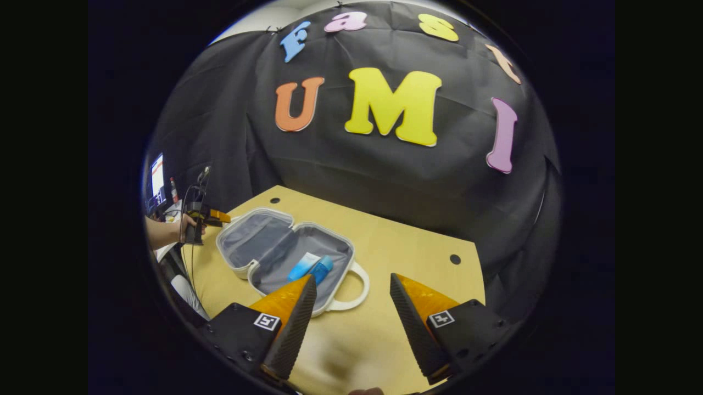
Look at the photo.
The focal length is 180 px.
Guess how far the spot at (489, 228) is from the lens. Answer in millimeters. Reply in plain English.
621 mm, roughly.
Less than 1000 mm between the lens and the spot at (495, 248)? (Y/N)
Y
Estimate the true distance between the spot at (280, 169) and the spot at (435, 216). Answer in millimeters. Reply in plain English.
roughly 706 mm
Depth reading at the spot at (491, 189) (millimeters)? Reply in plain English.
It's roughly 534 mm from the lens.
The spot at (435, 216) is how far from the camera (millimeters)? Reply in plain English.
It's roughly 697 mm from the lens.
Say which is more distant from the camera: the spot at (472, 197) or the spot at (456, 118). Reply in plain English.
That would be the spot at (472, 197).
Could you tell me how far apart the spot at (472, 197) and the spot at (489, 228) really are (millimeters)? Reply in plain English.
Around 203 mm.
